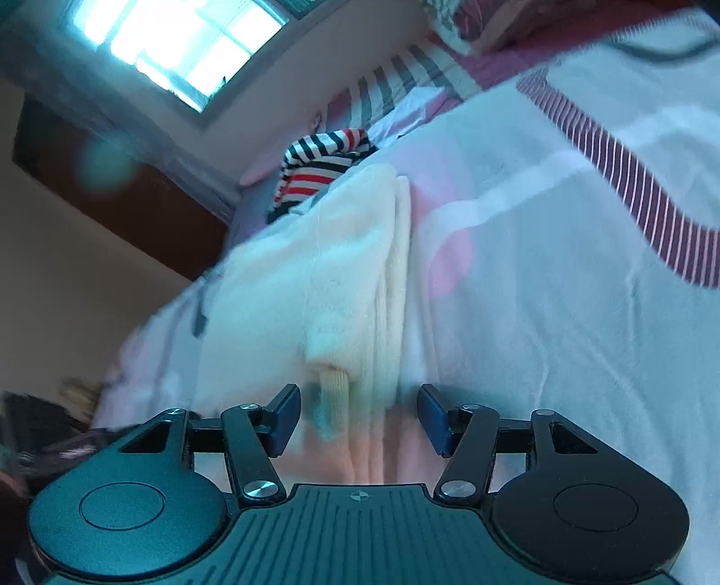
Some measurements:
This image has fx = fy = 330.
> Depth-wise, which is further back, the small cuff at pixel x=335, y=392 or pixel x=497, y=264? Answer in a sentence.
As for the small cuff at pixel x=335, y=392 and pixel x=497, y=264, the farther away is pixel x=497, y=264.
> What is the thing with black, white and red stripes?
A bunched-up piece of striped fabric
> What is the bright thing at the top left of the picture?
It is a window with light coming through it.
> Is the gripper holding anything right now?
No, its jaws are open and empty
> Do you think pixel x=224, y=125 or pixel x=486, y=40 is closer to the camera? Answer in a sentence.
Between pixel x=224, y=125 and pixel x=486, y=40, the one that comes first in depth is pixel x=486, y=40.
